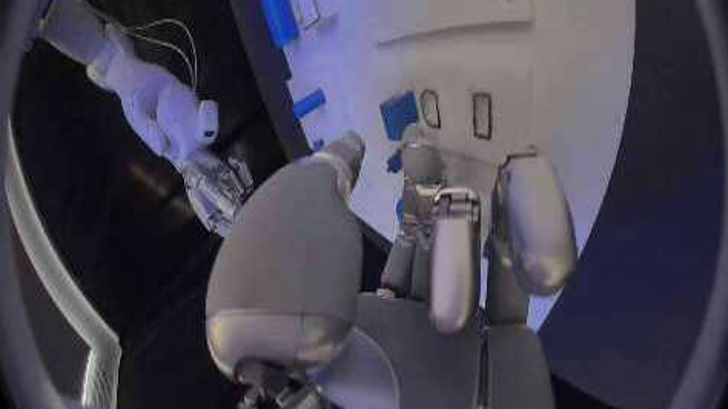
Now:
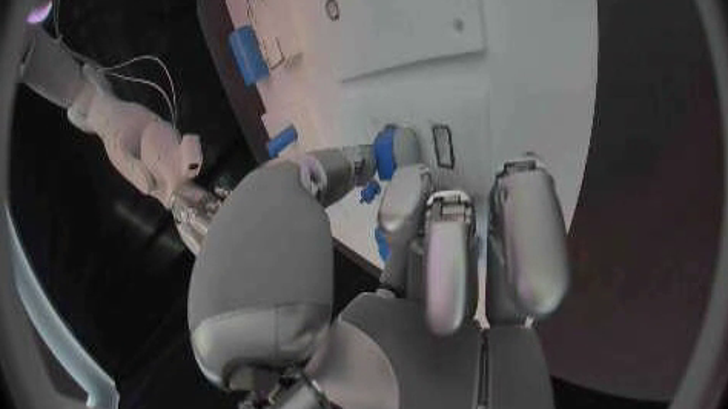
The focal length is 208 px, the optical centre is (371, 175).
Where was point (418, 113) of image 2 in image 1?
[459, 79]
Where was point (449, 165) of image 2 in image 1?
[485, 135]
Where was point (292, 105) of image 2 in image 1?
[322, 68]
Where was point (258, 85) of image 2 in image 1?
[286, 48]
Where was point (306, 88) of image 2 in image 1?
[339, 51]
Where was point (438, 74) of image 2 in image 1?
[482, 42]
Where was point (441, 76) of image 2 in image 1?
[485, 44]
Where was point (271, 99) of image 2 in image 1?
[298, 62]
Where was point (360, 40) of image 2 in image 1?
[404, 2]
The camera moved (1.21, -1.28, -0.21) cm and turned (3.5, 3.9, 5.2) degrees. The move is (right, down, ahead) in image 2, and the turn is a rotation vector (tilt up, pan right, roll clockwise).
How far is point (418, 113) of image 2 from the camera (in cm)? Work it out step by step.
In image 1: (459, 79)
Lens distortion: too large to triangulate
Depth by eye ≈ 11.9 cm
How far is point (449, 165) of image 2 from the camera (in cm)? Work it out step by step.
In image 1: (485, 135)
Lens distortion: too large to triangulate
Depth by eye ≈ 12.1 cm
